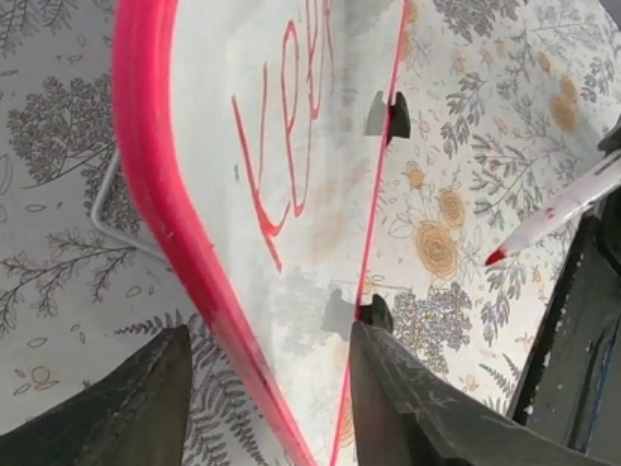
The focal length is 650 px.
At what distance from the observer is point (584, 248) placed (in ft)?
1.84

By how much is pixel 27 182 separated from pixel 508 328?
13.32 inches

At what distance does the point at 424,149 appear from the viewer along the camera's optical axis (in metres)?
0.48

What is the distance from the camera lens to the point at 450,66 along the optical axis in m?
0.54

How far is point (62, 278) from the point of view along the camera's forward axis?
0.950 ft

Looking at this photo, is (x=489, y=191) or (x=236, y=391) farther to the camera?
(x=489, y=191)

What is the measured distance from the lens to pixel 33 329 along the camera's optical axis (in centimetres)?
27.4

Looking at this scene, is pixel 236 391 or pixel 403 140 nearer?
pixel 236 391

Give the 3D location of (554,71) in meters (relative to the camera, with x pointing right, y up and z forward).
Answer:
(0.236, 0.156, 0.645)

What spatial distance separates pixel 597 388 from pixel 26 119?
449 mm

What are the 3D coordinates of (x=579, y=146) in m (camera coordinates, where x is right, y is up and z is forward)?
(0.253, 0.081, 0.625)

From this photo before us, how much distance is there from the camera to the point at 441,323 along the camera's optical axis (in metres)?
0.43

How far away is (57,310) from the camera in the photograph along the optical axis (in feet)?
0.93

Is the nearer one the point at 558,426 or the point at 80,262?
the point at 80,262

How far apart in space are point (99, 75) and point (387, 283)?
8.25 inches

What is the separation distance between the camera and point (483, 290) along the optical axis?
0.47 metres

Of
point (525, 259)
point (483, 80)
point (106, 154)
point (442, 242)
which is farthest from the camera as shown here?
point (483, 80)

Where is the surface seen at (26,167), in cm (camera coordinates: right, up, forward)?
(-13.3, 3.0, 29.7)

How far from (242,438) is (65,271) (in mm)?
119

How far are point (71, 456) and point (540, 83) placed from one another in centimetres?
62.2

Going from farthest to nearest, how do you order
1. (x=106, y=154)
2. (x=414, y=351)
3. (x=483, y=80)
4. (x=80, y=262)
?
(x=483, y=80)
(x=414, y=351)
(x=106, y=154)
(x=80, y=262)

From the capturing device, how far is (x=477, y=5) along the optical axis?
59.9 cm

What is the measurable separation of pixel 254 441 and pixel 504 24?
470mm
